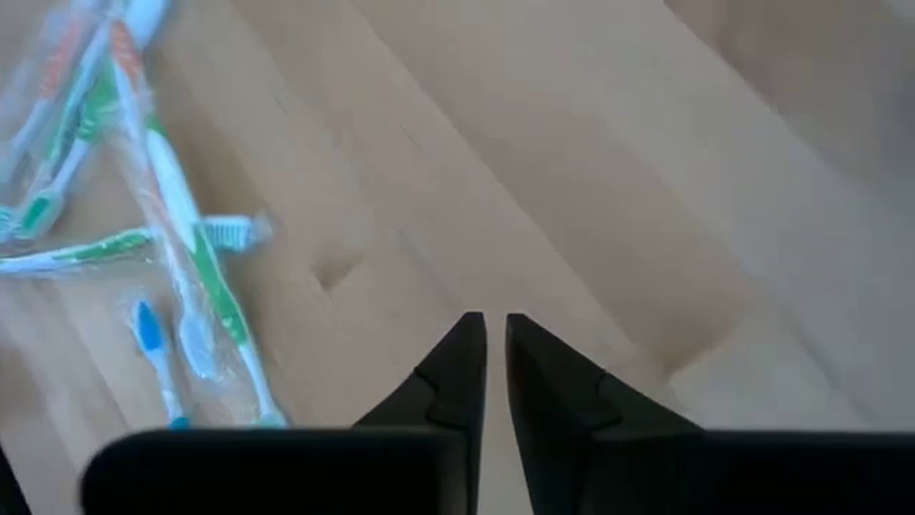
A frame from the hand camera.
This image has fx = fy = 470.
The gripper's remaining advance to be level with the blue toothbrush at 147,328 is 106 millimeters.
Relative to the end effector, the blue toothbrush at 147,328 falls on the left.
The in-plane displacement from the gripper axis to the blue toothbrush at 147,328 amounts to 163 millimeters to the left and 59 millimeters down.
